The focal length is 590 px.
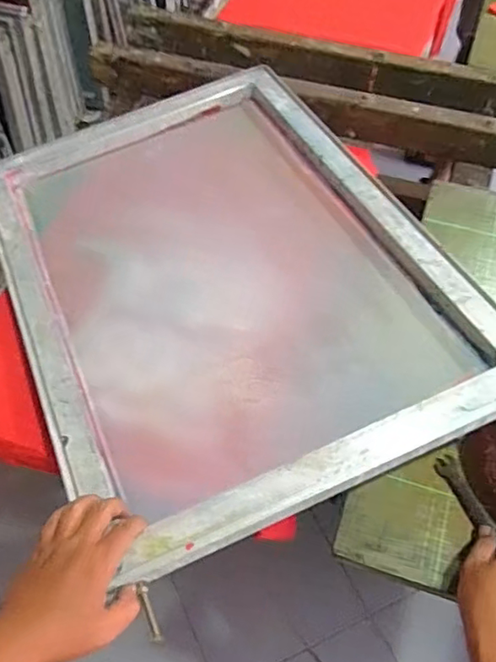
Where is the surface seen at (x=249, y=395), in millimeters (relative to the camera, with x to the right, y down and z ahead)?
(1, 71, 640)

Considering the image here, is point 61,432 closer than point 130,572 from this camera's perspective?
No

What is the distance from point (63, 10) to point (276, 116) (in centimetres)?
151.8

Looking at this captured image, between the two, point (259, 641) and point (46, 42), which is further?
point (46, 42)

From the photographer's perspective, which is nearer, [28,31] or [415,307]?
[415,307]

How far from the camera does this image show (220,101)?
0.94 metres

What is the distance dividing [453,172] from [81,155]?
0.57m

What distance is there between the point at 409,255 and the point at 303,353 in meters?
0.17

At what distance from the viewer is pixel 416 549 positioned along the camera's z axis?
565mm

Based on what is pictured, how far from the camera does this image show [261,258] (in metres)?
0.76

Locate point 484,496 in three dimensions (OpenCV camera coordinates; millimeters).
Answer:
(244, 171, 599)

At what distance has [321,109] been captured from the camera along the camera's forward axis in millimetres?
949

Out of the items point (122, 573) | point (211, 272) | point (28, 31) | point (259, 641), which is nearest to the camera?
point (122, 573)

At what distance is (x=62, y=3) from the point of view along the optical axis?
6.661ft

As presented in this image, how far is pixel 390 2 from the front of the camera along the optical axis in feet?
4.40

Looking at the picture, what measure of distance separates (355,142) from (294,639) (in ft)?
3.59

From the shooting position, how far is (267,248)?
0.77 m

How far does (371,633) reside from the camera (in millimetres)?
1324

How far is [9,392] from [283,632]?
0.99 m

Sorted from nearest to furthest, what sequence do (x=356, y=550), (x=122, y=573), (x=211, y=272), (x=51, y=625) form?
(x=51, y=625)
(x=122, y=573)
(x=356, y=550)
(x=211, y=272)

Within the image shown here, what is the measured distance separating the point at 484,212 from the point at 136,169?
0.51 m

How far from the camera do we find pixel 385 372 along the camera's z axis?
642mm

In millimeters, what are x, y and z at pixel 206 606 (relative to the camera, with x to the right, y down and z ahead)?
(-98, 649, 1326)
